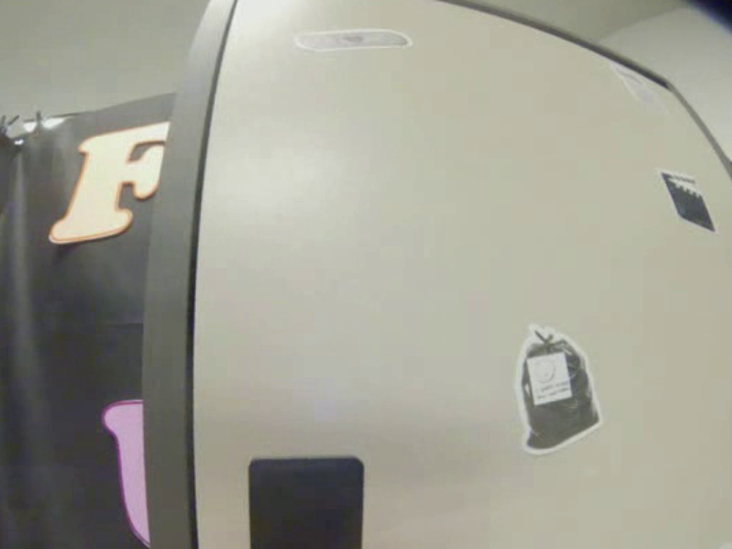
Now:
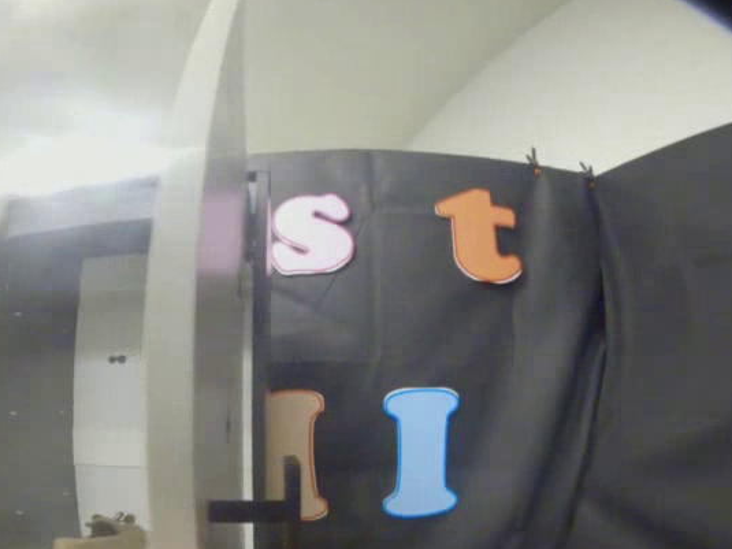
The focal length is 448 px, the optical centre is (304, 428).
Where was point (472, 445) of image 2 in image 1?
hidden
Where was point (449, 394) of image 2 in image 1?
hidden
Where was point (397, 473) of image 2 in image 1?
hidden
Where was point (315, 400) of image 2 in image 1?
hidden
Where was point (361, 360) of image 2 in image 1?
hidden
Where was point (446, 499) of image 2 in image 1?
hidden
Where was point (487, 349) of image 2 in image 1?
hidden
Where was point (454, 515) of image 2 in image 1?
hidden
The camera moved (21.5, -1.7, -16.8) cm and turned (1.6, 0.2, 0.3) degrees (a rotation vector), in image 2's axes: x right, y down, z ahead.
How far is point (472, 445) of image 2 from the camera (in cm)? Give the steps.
In image 1: hidden, so can't triangulate
Depth by eye ≈ 85.7 cm
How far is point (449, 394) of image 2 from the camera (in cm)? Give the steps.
In image 1: hidden, so can't triangulate
Depth by eye ≈ 84.6 cm
